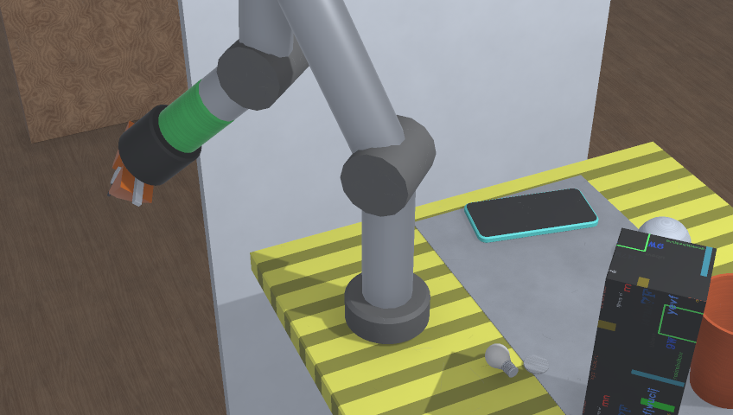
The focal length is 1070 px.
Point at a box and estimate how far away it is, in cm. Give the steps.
Location: (647, 325)
Opposite edges: (598, 320), (696, 340)
Size in the image = √((696 - 598)² + (340 - 320)²) = 100 px
True size ≈ 7.8 cm
Depth = focal length · true size / size in the image = 1070 · 7.8 / 100 = 83.5 cm
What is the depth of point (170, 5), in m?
2.573
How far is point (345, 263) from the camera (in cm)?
116.6
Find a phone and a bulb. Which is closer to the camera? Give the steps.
Phone: pixel (530, 215), depth ≈ 121.9 cm
Bulb: pixel (500, 359), depth ≈ 102.2 cm
Compare the depths: 102.2 < 121.9
Answer: bulb
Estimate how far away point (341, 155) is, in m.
1.344
